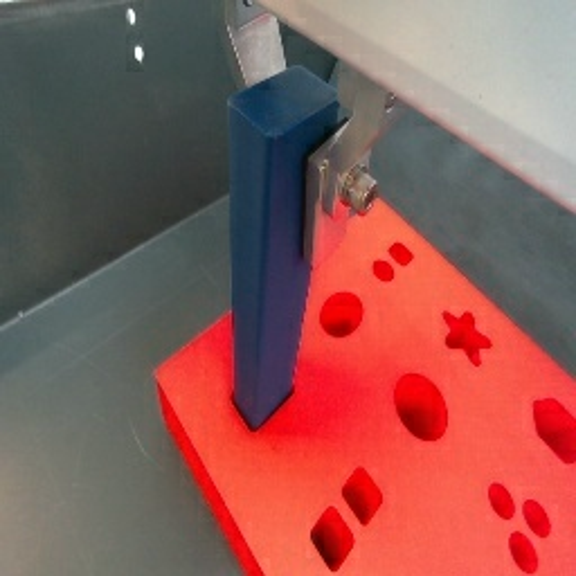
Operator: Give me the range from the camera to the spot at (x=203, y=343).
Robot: 8.9 in.
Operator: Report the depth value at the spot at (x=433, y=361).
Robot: 9.5 in.
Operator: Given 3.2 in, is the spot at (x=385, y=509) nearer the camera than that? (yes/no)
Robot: No.
